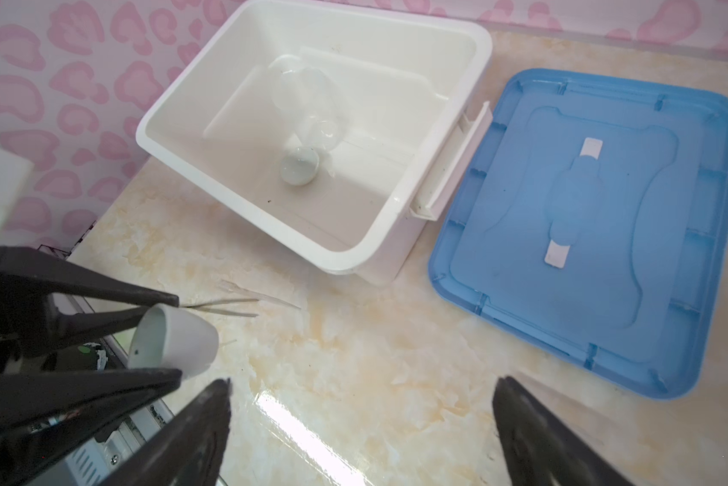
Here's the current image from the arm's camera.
The ribbed blue lid is fixed in place. Closer to the camera or farther from it: which way does the small white cup have to go to reach it?
Answer:
Farther
Which way across the photo must the ribbed blue lid be dragged so that it reaches the small white cup? Answer right or left.
Answer:
Left
Tell me if the small white cup is up or down from the ribbed blue lid in this photo.
Answer:
Down
